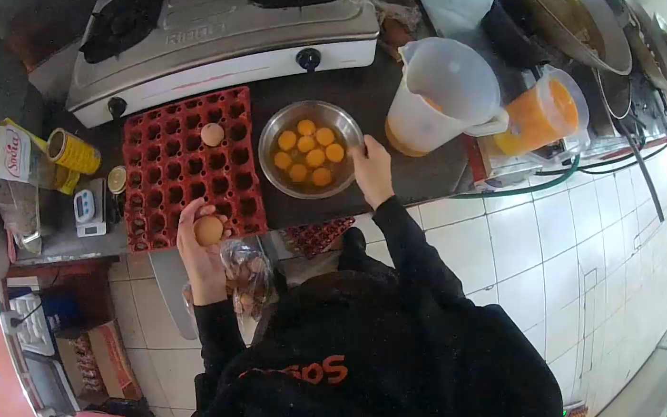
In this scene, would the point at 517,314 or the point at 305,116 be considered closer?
the point at 305,116

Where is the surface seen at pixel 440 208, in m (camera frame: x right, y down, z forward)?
(0.549, 0.006, 1.436)

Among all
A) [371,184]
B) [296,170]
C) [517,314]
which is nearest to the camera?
[371,184]

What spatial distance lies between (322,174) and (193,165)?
0.24 metres

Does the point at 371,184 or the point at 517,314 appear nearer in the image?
the point at 371,184

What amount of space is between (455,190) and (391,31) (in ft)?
1.27

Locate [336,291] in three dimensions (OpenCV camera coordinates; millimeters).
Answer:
(5, 136, 469)

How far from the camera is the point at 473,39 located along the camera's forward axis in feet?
2.11

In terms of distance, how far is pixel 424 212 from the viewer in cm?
144.3

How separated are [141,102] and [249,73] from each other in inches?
9.17

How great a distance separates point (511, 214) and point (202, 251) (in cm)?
163.1

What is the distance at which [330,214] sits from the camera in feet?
4.49

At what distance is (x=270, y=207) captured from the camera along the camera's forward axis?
1336 mm

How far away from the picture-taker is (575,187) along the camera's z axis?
5.056 feet

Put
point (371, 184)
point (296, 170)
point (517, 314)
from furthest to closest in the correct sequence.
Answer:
point (517, 314)
point (296, 170)
point (371, 184)

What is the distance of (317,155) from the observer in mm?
517

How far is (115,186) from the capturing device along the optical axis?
0.50 metres

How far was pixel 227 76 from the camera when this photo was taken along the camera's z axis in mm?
475

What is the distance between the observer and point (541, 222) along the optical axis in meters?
1.48

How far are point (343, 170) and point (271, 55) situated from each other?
0.26 m

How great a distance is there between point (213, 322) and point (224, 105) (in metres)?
0.38

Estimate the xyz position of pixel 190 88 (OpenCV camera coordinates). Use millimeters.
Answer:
(-271, -221, 471)
